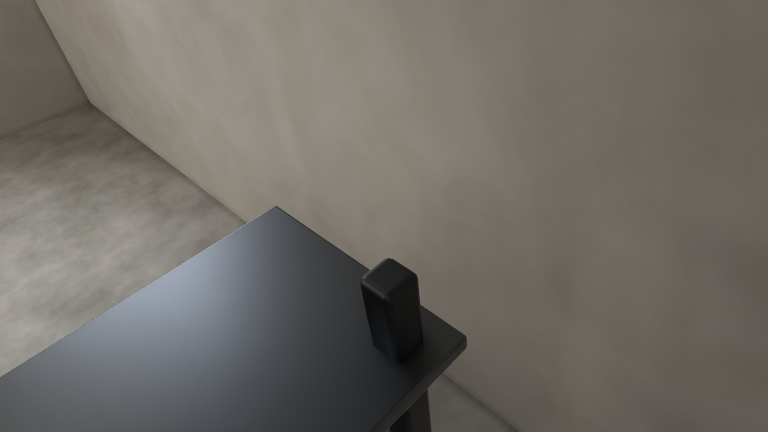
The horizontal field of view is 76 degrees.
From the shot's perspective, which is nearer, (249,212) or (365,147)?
(365,147)

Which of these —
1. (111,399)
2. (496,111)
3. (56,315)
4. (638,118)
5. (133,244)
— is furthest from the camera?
(133,244)

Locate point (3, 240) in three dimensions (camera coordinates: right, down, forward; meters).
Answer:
(-2.450, 0.158, 3.193)

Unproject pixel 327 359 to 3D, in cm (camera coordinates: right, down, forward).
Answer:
(-6.7, 16.9, 58.5)

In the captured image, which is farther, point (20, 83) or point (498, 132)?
point (20, 83)

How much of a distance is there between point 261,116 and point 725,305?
1.74 m

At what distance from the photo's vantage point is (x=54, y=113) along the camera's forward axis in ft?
14.73

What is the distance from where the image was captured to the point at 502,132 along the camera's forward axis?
117.9 centimetres

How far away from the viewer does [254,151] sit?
2.37m

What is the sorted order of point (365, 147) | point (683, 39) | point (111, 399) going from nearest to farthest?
1. point (111, 399)
2. point (683, 39)
3. point (365, 147)

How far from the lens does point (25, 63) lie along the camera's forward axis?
418.7 centimetres

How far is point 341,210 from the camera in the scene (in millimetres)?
2025

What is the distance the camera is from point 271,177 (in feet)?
7.82

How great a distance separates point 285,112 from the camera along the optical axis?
6.315 feet

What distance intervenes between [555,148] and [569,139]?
0.145 ft

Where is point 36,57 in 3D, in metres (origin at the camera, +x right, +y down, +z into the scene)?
(-2.959, -1.350, 4.224)

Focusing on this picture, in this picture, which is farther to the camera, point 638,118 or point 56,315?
point 56,315

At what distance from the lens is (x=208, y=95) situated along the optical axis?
2411 millimetres

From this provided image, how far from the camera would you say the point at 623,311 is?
120.2 cm

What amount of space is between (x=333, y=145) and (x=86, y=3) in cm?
234.5

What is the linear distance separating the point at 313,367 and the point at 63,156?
4220 millimetres

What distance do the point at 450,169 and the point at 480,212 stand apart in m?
0.15

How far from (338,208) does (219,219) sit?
1.38 meters
